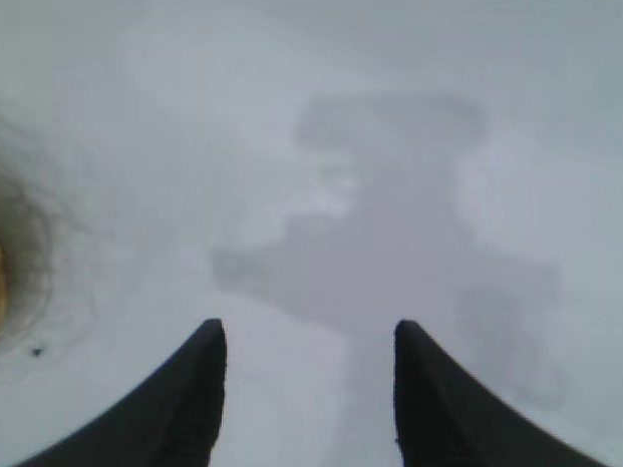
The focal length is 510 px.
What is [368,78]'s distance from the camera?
0.920ft

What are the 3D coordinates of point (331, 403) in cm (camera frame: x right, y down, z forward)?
(1.1, 9.7, 29.5)

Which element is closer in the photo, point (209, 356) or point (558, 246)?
point (209, 356)

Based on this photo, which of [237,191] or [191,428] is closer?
[191,428]

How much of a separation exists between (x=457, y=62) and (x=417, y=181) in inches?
2.62

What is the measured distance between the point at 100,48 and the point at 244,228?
13.2cm

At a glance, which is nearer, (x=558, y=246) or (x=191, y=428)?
(x=191, y=428)

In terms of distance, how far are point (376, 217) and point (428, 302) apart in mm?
55

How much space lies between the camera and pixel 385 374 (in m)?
0.291

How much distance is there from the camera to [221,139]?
11.50 inches

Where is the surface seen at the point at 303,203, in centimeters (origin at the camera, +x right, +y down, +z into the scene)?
(-0.5, -1.7, 28.9)

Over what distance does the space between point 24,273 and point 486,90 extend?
282mm

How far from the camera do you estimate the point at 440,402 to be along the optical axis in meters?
0.087

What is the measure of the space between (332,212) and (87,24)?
0.177 meters

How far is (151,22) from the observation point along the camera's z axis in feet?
0.957

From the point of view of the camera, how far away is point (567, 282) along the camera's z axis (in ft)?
0.905

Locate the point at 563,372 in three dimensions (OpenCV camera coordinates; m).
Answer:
(0.135, 0.074, 0.279)

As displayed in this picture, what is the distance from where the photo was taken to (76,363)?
312 millimetres

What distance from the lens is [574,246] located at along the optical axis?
0.900ft

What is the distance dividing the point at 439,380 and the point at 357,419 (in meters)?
0.216

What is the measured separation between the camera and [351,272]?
0.289 meters
